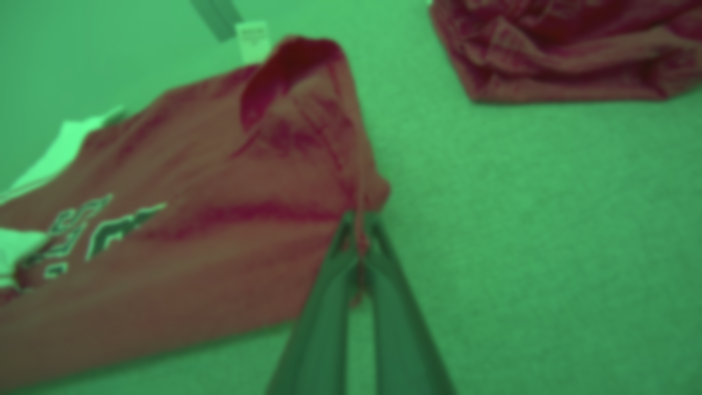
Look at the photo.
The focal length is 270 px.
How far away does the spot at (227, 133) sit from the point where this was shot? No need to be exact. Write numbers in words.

Two hundred sixteen millimetres.

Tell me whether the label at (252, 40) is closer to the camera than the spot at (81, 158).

Yes.

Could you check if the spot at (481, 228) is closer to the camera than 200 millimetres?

Yes.

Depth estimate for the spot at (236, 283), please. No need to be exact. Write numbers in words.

One hundred thirty-seven millimetres.

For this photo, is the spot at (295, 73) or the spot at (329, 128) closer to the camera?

The spot at (329, 128).

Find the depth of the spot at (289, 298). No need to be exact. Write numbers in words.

One hundred thirty-four millimetres.

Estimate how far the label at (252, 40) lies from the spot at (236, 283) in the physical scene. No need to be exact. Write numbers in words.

One hundred ninety-three millimetres.

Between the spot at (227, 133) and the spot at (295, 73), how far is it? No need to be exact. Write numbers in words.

Seventy-two millimetres.

